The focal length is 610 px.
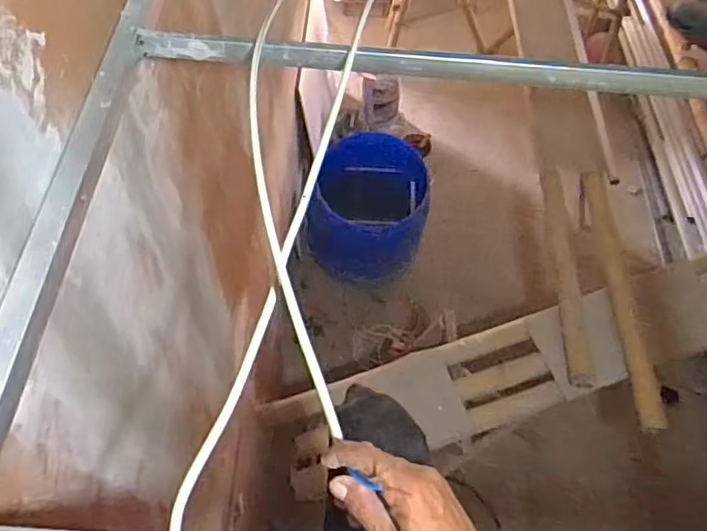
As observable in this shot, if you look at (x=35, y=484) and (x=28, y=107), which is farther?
(x=35, y=484)

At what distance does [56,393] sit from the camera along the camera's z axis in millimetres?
737

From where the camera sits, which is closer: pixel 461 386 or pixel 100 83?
pixel 100 83

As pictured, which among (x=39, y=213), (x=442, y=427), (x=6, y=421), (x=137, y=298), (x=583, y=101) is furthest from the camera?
(x=583, y=101)

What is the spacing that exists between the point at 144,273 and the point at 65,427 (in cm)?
28.4

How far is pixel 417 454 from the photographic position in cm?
72.8

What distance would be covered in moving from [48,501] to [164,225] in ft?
1.54

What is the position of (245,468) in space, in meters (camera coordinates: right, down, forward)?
(-0.337, 0.599, 1.985)

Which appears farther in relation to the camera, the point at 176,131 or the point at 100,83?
the point at 176,131

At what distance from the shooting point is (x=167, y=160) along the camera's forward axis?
104.3cm

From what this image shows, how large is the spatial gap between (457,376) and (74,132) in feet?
5.37

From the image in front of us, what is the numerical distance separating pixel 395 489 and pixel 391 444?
0.858 ft

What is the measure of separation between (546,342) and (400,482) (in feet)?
5.67

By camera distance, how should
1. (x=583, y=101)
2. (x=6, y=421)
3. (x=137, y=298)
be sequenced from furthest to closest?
(x=583, y=101)
(x=137, y=298)
(x=6, y=421)

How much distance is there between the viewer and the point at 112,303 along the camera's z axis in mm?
881

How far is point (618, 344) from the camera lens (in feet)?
7.11

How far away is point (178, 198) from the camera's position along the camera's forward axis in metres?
1.13

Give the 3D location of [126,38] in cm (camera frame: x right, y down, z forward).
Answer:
(-30.6, -30.6, 76.7)

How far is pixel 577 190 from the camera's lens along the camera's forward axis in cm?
234.2

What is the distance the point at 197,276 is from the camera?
4.314 ft

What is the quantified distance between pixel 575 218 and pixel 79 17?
6.643 feet

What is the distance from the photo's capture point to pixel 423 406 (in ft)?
6.93

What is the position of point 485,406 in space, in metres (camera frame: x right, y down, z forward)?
(0.427, 0.443, 2.140)
